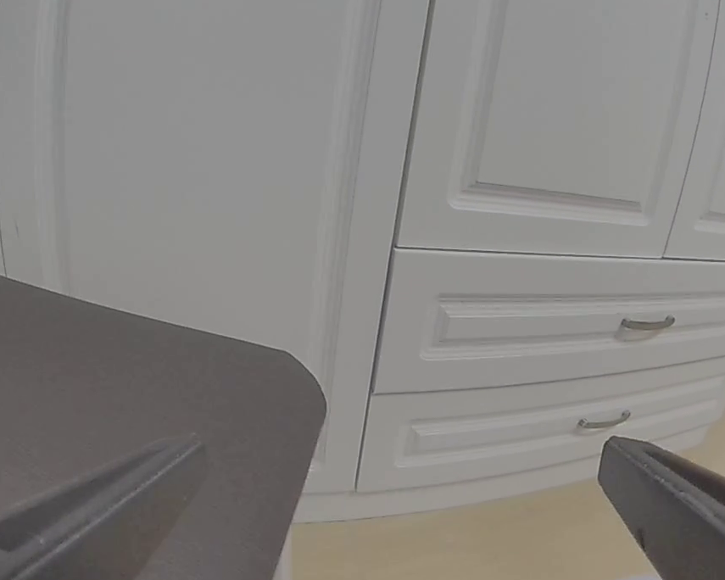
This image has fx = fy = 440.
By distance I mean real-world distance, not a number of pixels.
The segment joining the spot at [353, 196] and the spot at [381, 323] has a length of 148 mm.
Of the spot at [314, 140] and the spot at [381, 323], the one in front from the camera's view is the spot at [314, 140].
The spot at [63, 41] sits 307 mm from the camera.
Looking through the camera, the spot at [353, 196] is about 418 mm away.
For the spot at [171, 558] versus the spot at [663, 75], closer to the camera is the spot at [171, 558].
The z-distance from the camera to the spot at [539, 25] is 372 mm.
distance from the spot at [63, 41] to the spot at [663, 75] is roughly 646 mm
